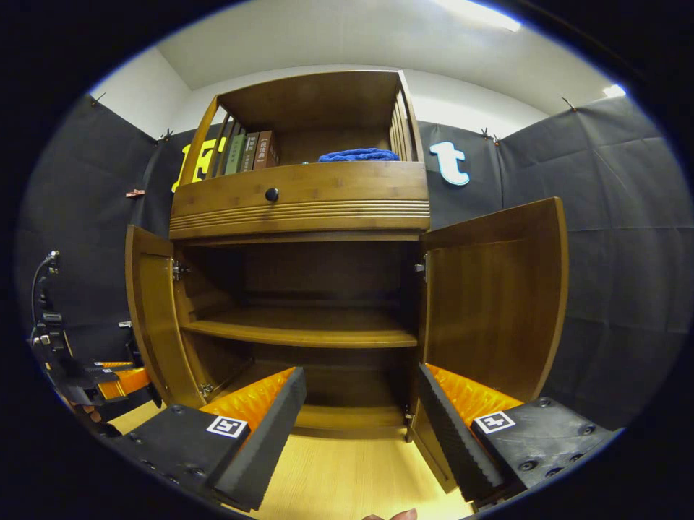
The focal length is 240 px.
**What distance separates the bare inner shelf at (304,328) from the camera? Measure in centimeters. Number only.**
50

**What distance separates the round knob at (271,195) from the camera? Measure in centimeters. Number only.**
38

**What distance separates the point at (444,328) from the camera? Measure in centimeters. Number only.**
30

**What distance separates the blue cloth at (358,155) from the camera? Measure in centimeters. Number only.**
49

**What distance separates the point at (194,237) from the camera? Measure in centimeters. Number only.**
40

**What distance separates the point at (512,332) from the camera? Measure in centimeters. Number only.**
17

